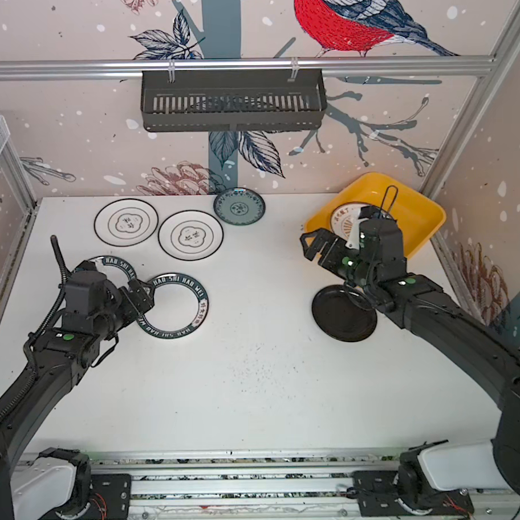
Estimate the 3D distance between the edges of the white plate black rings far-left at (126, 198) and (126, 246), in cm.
15.6
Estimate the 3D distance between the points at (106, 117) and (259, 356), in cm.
69.8
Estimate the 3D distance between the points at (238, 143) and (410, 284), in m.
0.647
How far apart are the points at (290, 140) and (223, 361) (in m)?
0.611
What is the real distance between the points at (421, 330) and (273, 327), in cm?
41.7
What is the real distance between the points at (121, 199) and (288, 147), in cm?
50.2
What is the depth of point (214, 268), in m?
1.077
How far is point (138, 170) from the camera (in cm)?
120.3
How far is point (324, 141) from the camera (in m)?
1.136
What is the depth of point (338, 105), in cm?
105.1
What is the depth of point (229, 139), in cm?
113.1
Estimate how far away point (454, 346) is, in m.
0.529
